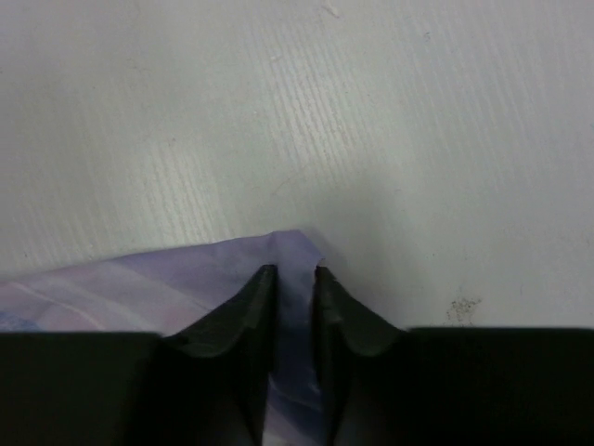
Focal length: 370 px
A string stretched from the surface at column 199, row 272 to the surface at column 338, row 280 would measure 55 mm.
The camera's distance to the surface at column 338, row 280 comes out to 146 mm.
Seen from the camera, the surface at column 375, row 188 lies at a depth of 141 mm.
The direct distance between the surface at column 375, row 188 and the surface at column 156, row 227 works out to 89 mm.
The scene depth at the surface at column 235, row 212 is 146 mm.
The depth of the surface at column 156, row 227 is 148 mm.
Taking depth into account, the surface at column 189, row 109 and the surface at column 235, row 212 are 45 mm apart.
